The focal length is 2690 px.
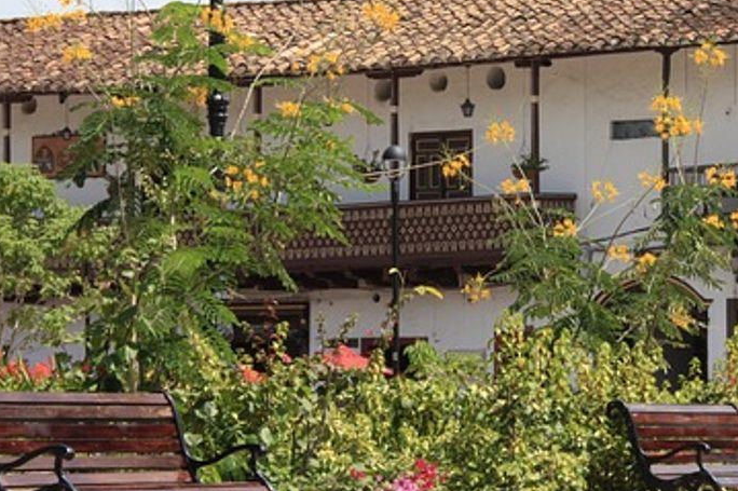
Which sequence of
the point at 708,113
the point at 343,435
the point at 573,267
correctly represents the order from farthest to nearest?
1. the point at 708,113
2. the point at 573,267
3. the point at 343,435

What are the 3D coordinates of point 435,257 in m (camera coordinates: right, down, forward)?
(1.02, 0.18, 41.30)

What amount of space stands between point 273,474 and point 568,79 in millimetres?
28200

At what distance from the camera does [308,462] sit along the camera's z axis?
1533 centimetres

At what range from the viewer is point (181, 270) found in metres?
15.3

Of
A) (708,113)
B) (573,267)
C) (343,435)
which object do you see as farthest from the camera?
(708,113)

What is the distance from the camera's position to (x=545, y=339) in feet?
59.1

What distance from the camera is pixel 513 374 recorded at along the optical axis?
55.4 ft

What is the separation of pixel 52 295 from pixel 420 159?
630 cm

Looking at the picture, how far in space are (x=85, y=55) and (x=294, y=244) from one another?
25668 millimetres

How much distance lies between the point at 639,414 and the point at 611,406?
1.11 ft

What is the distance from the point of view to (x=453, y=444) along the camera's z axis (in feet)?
54.2

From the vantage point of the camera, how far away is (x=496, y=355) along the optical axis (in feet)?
58.7

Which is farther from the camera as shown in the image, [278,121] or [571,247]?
[571,247]

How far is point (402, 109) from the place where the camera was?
44.2 metres

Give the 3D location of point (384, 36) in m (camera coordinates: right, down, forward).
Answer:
(0.26, -3.46, 44.39)

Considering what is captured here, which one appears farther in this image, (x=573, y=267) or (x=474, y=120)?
(x=474, y=120)

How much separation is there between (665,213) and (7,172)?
21413 mm

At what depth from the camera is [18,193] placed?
4295 cm

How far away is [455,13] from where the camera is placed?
4489cm

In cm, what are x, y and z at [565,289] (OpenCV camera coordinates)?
(164, 37, 2241)

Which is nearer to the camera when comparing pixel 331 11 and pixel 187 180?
pixel 187 180

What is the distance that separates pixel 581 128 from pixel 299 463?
2765 centimetres
